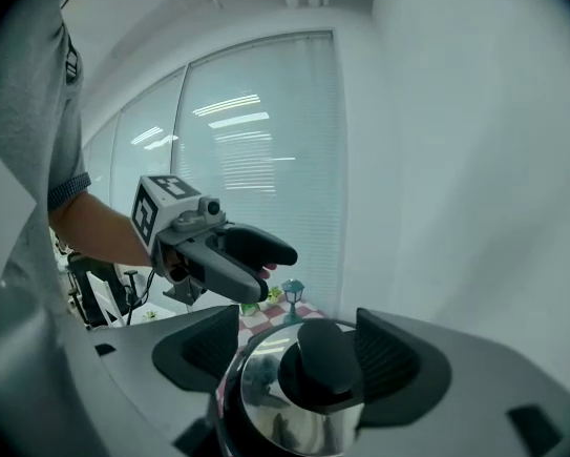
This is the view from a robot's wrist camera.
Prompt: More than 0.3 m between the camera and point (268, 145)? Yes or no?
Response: Yes.

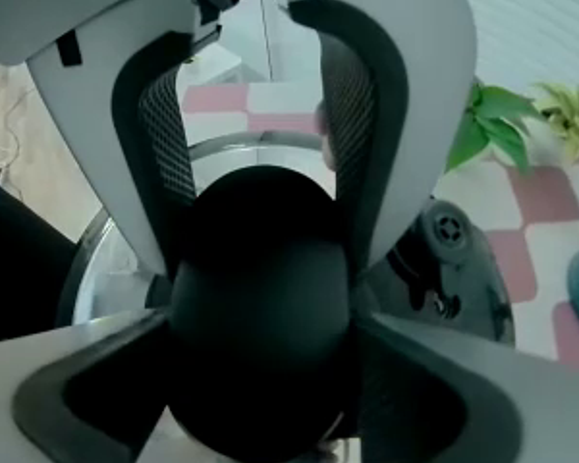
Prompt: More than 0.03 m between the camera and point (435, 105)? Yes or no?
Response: Yes.

